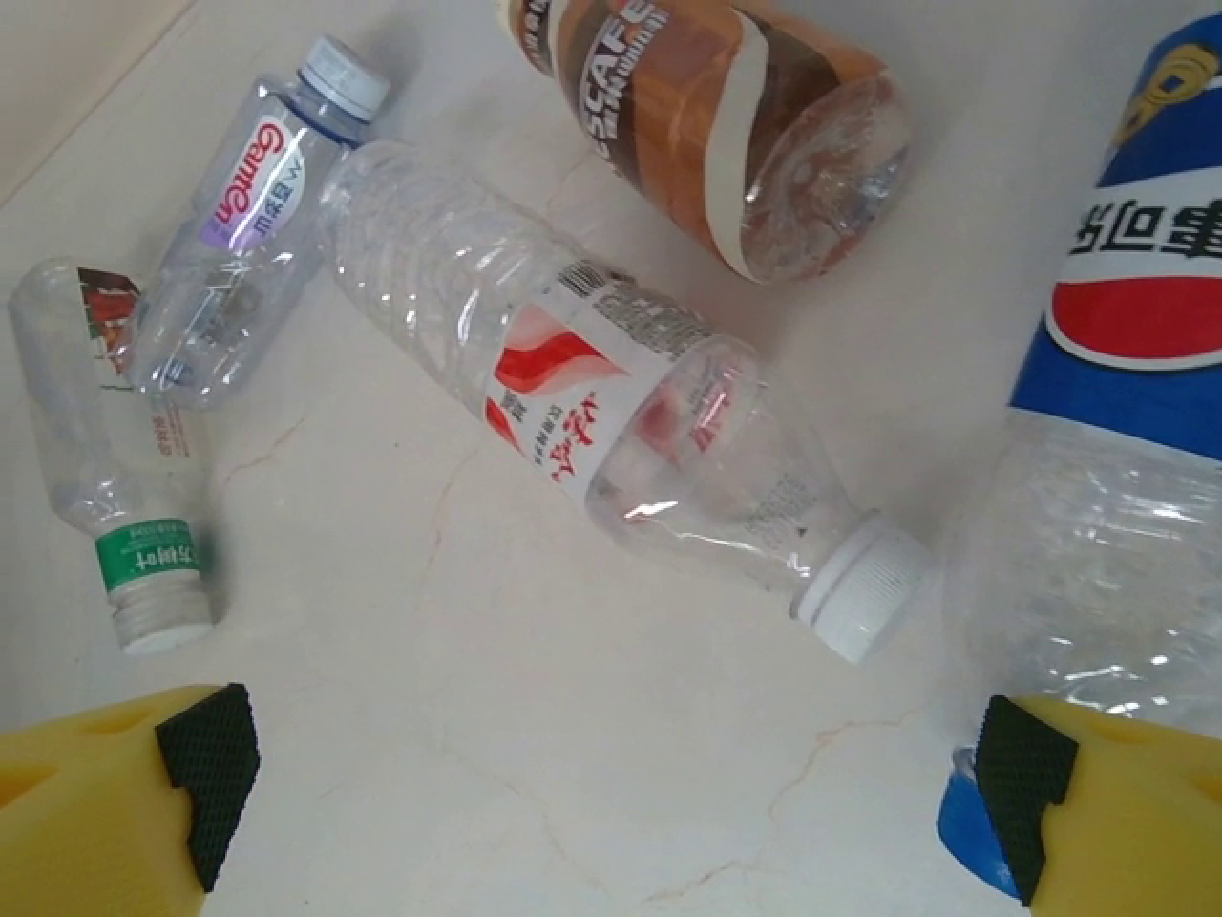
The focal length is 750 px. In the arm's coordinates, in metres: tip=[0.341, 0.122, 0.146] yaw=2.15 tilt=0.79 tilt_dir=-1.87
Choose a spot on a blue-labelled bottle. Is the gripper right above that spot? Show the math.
Blue-labelled bottle: pixel (1127, 383)
Where the gripper would land: (833, 643)
Error right in the image ≈ 0.058 m
Error up in the image ≈ 0.052 m
Image right, in the arm's axes = (cos(yaw), sin(yaw)) = (cos(2.15), sin(2.15)) = (-0.547, 0.837)
Image up, in the arm's axes = (-sin(yaw), cos(yaw)) = (-0.837, -0.547)
Move = error right × image right + error up × image up = 0.058 × (-0.547, 0.837) + 0.052 × (-0.837, -0.547) = (-0.075, 0.020) m
New position = tip + move = (0.341, 0.122) + (-0.075, 0.020) = (0.266, 0.142) m
Length of the move = √((-0.075)² + 0.020²) = 0.078 m
Lined up (within 0.02 m)? 0.078 ≥ 0.02, so no
